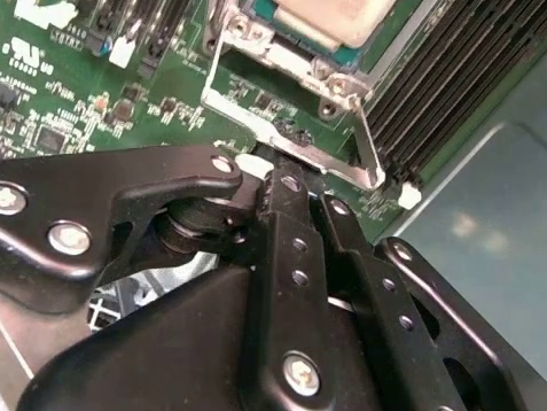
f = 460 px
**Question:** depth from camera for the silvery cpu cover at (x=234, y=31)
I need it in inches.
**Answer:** 6.6 in.

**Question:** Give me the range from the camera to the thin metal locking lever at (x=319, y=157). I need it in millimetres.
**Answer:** 152 mm.

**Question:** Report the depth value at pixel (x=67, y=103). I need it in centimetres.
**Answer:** 18.9 cm.

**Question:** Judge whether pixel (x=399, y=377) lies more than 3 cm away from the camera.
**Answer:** Yep.

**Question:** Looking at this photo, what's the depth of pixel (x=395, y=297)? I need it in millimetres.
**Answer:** 93 mm.

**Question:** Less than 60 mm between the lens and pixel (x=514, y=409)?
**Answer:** Nope.

